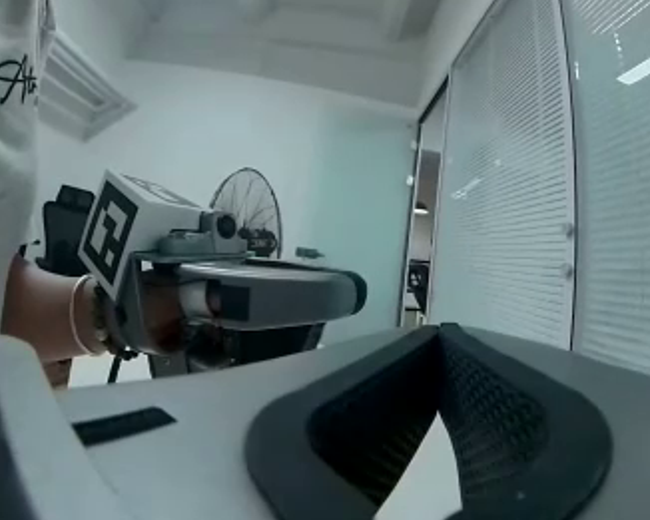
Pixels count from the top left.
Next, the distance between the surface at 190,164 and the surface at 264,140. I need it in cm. Around 62.6cm.
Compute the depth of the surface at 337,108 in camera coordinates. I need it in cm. Its depth is about 234.5cm.
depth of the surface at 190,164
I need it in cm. The camera is 245.9cm from the surface at 190,164.
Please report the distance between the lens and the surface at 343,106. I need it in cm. Roughly 234.0cm from the viewpoint.
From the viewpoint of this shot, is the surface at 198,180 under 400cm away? yes
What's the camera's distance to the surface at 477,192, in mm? I'd estimate 1066mm.
